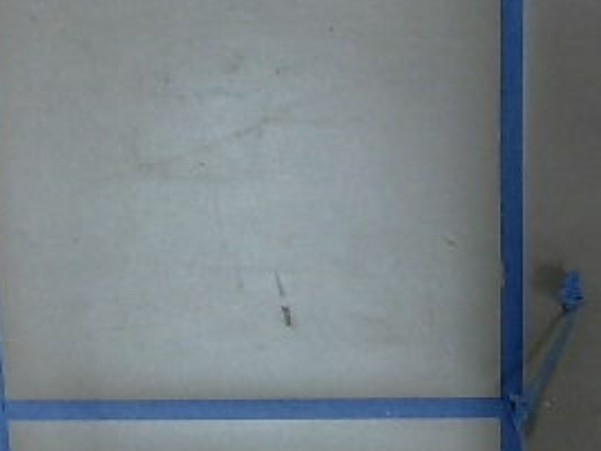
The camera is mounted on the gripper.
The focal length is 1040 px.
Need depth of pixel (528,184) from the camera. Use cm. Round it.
Roughly 45 centimeters from the viewpoint.

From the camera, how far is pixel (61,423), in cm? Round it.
Maybe 51 centimeters.

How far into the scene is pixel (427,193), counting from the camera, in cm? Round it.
I'd estimate 46 centimeters.

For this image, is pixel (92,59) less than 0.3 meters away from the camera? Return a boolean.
False

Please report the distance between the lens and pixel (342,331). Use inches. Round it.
19 inches.

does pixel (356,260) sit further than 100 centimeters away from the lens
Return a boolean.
False

